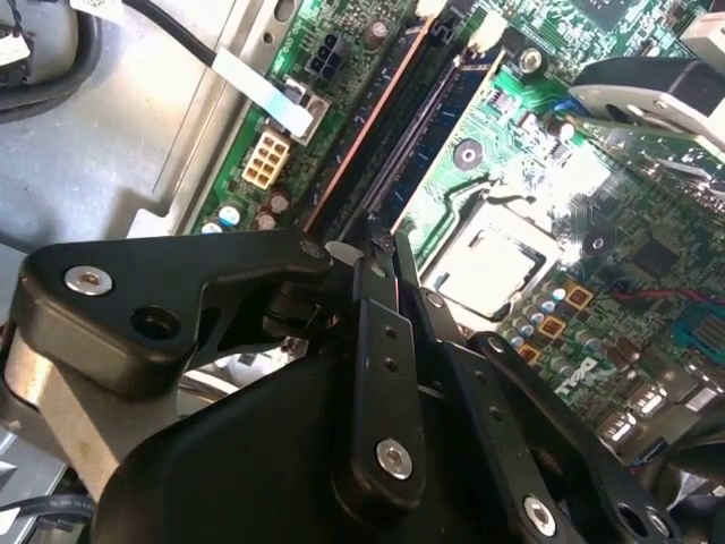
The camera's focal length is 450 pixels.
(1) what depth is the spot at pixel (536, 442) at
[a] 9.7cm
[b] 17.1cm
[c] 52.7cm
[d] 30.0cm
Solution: [a] 9.7cm
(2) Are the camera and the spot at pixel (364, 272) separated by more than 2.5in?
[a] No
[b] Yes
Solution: [b] Yes
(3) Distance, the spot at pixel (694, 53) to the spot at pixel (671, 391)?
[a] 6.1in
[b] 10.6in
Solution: [a] 6.1in
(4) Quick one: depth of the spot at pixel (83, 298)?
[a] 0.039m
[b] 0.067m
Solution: [b] 0.067m
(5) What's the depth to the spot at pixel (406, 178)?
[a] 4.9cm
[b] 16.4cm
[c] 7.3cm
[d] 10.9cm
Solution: [b] 16.4cm
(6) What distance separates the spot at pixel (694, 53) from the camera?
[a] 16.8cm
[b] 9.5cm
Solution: [a] 16.8cm
